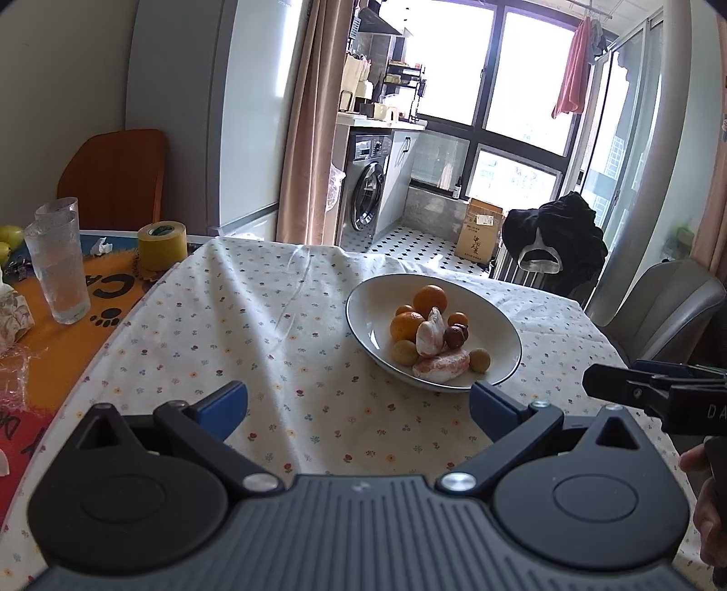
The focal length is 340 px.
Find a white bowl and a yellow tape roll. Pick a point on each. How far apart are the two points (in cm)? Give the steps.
White bowl: pixel (372, 304), depth: about 40.8 cm
Yellow tape roll: pixel (162, 241), depth: about 42.2 cm
Offset across the image: about 31.2 cm
Depth offset = 42.2 - 40.8 = 1.4 cm
Straight-line distance = sqrt(offset across the image^2 + depth offset^2) = sqrt(31.2^2 + 1.4^2) = 31.2 cm
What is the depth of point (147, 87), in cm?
79.7
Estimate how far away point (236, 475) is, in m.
0.06
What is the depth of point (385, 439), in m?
0.27
